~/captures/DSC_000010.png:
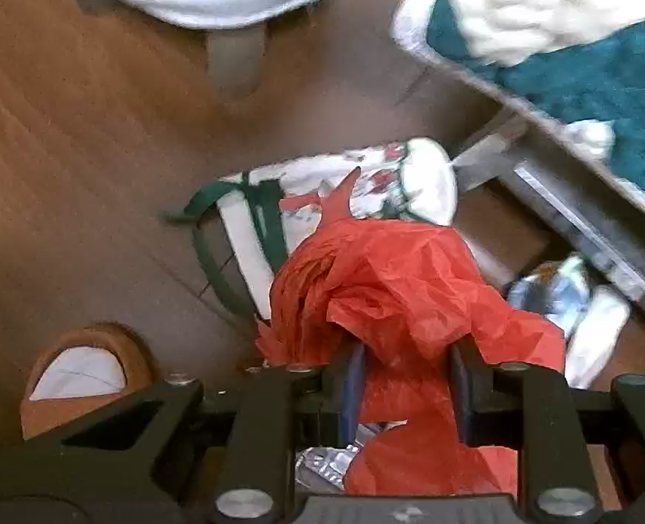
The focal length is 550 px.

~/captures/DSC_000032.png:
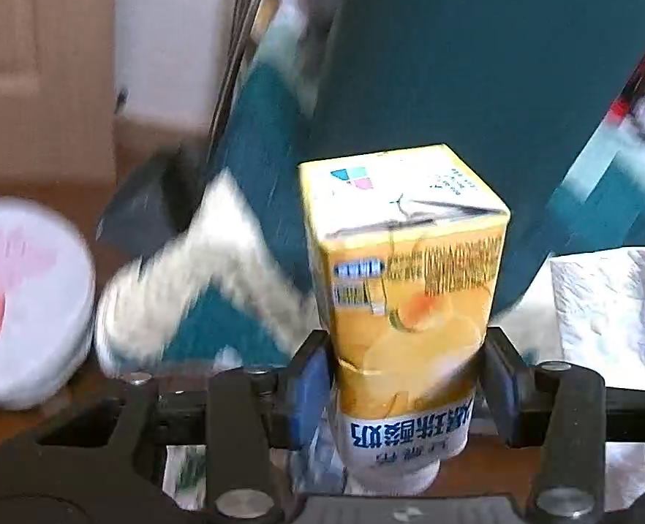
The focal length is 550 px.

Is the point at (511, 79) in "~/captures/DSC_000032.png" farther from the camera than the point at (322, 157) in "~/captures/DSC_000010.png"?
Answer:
no
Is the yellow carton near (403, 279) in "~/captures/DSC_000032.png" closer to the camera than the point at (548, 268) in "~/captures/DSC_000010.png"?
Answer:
yes
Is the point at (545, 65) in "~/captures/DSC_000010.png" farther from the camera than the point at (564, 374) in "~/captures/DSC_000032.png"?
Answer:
yes
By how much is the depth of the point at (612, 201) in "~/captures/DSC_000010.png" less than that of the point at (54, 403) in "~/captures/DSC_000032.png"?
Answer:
24.2 centimeters
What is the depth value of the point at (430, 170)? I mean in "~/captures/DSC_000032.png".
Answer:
approximately 12.0 centimeters
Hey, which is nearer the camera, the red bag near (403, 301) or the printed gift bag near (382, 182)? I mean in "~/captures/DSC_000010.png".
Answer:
the red bag
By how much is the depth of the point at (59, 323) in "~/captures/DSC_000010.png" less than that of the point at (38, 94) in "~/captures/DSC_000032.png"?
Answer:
35.3 centimeters
